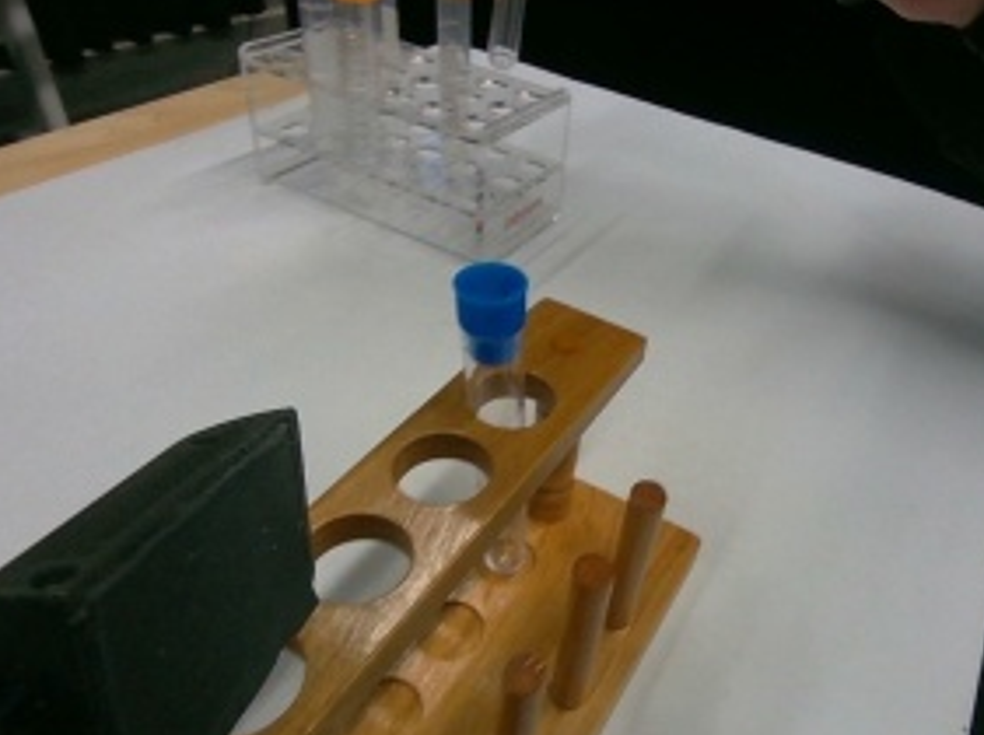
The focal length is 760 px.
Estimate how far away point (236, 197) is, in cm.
42.0
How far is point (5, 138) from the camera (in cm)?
167.7
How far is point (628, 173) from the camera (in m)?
0.499
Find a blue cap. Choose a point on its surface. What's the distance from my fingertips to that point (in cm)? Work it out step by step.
Where the fingertips would meet: pixel (663, 464), depth ≈ 11.4 cm
Blue cap: pixel (488, 281), depth ≈ 16.8 cm
Ahead = object depth - fingertip depth = 16.8 - 11.4 = 5.4 cm
Right of the fingertips ≈ -3.4 cm
Down from the fingertips ≈ -3.7 cm
Total distance = sqrt(ahead^2 + right^2 + down^2) = sqrt(5.4^2 + (-3.4)^2 + (-3.7)^2) = 7.4 cm
